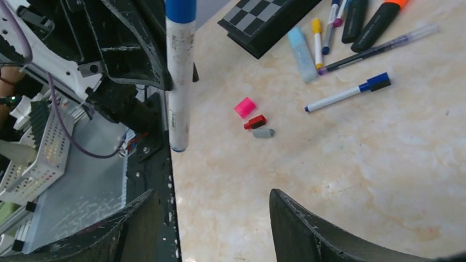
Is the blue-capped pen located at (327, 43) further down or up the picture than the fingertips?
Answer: up
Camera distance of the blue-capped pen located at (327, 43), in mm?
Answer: 413
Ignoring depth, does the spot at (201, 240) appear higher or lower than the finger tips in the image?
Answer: lower
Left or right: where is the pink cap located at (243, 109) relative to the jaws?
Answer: right
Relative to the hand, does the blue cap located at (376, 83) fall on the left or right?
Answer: right
